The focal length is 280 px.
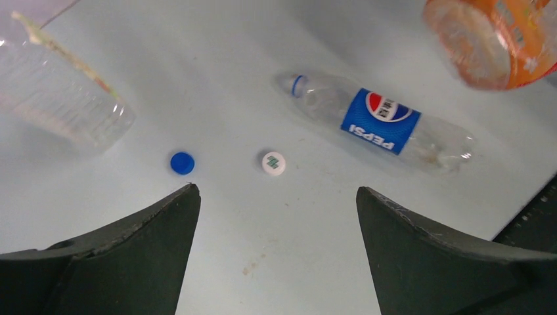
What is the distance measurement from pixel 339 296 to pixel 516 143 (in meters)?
0.292

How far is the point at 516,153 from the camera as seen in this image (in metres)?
0.349

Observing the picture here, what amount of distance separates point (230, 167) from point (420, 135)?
0.236 metres

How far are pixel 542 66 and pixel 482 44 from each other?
4.4 centimetres

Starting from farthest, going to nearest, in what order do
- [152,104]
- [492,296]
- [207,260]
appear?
[152,104], [207,260], [492,296]

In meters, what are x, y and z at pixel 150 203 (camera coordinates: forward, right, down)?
(0.379, -0.176, 0.061)

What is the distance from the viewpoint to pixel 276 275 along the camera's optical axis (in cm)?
33.8

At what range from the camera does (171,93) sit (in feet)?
1.388

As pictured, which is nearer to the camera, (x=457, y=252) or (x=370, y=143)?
(x=457, y=252)

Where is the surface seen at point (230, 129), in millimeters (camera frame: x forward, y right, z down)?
(396, -70, -40)

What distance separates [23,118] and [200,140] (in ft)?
0.632

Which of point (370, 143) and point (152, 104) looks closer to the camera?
point (370, 143)

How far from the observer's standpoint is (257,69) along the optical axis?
419 millimetres

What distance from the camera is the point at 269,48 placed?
426 millimetres

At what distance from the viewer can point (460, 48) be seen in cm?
23.7

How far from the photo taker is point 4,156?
0.423 meters

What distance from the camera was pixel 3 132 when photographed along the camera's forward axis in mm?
435

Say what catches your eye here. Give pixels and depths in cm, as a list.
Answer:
- white cap [273, 163]: 36.8 cm
- pepsi bottle [381, 121]: 32.1 cm
- blue cap [182, 163]: 38.2 cm
